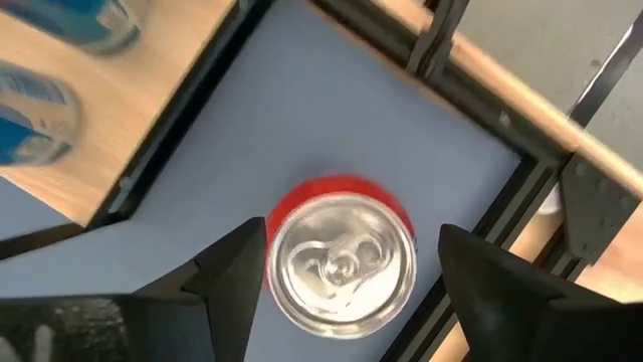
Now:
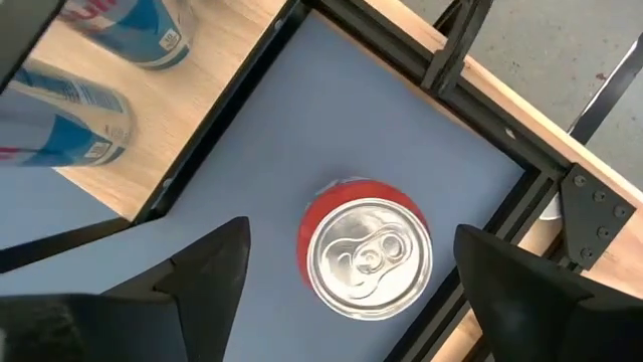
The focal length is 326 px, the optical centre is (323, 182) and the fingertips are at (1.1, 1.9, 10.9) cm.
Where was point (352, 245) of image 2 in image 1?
[322, 250]
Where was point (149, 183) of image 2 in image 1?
[101, 183]
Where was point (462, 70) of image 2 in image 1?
[451, 51]
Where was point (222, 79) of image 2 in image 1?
[181, 64]
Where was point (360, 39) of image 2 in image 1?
[339, 19]
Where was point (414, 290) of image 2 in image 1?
[395, 302]
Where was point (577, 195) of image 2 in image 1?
[578, 185]
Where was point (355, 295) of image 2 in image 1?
[326, 308]
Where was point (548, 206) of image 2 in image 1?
[547, 197]
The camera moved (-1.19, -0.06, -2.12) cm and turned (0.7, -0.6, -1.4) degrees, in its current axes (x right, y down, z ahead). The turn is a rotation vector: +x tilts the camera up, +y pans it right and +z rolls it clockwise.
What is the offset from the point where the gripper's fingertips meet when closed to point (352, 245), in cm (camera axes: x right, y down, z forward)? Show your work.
Same point in image 1: (322, 250)
Lens distortion: small
Corrected for the turn = (322, 250) rotated by (-0.7, 0.6, 1.4) degrees = (324, 254)
Disparity in x = 324 − 352 = -28 px
Pixels from centre = 324 − 323 = 1 px
Depth = (focal length × move right − pixels from centre × move ahead) / disparity = (326 × (-1.19) − 1 × (-2.12)) / (-28) = (-387.94 − (-2.12)) / (-28) = -385.82 / (-28) = 13.8 cm
Right of the camera = (x − centre x) × depth / focal length = (352 − 323) × 13.8 / 326 = 1.2 cm
Down from the camera = (y − centre y) × depth / focal length = (245 − 182) × 13.8 / 326 = 2.7 cm
From the fingertips = (right, down, depth) − fingertips = (1.2, 2.7, 13.8) − (1.1, 1.9, 10.9) = (0.1, 0.8, 2.9) cm
Between the fingers? no
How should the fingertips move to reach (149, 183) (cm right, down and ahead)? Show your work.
Same point in image 1: (101, 183)
Lens distortion: small
Corrected for the turn = (101, 183) rotated by (-0.7, 0.6, 1.4) degrees = (106, 182)
Disparity in x = 106 − 149 = -43 px
Pixels from centre = 106 − 323 = -217 px
Depth = (focal length × move right − pixels from centre × move ahead) / disparity = (326 × (-1.19) − (-217) × (-2.12)) / (-43) = (-387.94 − 460.04) / (-43) = -847.98 / (-43) = 19.7 cm
Right of the camera = (x − centre x) × depth / focal length = (149 − 323) × 19.7 / 326 = -10.5 cm
Down from the camera = (y − centre y) × depth / focal length = (183 − 182) × 19.7 / 326 = 0.1 cm
From the fingertips = (right, down, depth) − fingertips = (-10.5, 0.1, 19.7) − (1.1, 1.9, 10.9) = (-11.6, -1.8, 8.8) cm
Between the fingers? no
